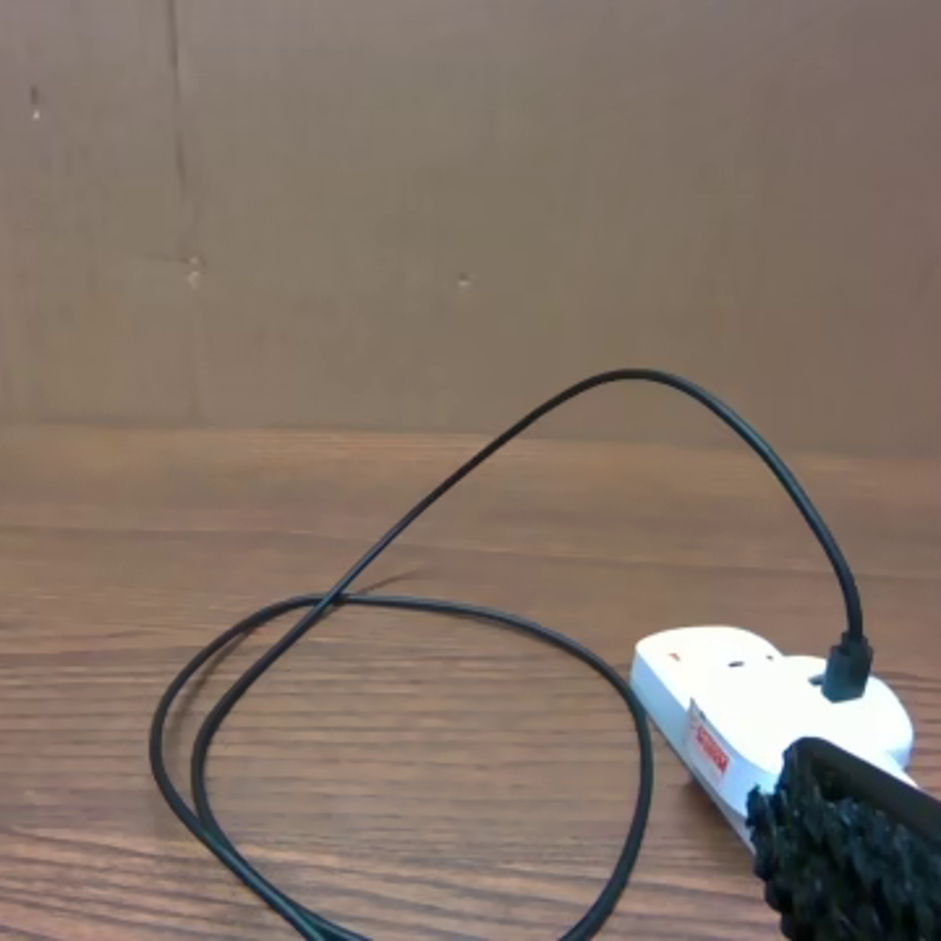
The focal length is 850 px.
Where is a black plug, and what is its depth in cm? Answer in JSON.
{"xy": [853, 654], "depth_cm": 27.9}
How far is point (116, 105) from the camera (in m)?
0.555
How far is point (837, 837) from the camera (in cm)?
8.3
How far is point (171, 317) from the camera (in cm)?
61.3
